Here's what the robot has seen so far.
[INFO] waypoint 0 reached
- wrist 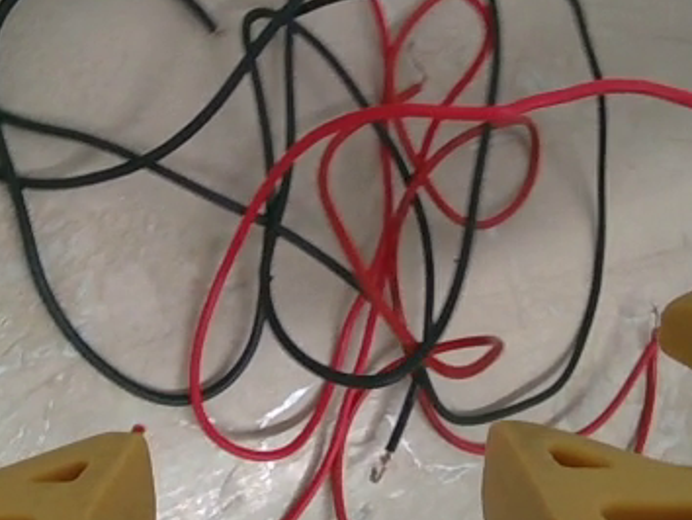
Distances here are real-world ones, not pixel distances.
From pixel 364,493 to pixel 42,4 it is 7 inches.
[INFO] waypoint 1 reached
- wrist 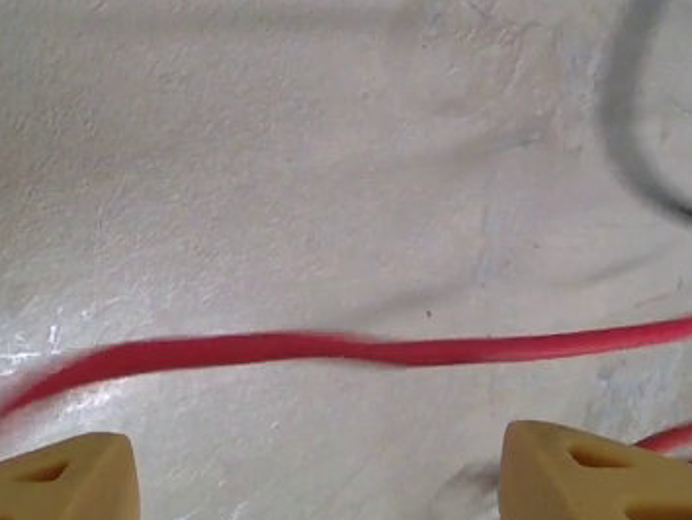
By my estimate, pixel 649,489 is 3 inches from the camera.
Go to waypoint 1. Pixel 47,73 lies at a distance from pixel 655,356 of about 9 inches.
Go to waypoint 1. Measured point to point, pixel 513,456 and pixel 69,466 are 2 inches apart.
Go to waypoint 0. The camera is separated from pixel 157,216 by 8 inches.
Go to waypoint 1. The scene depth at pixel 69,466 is 3 inches.
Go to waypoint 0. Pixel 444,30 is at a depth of 10 inches.
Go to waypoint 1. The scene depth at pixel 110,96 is 5 inches.
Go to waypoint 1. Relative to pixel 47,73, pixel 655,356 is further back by 6 inches.
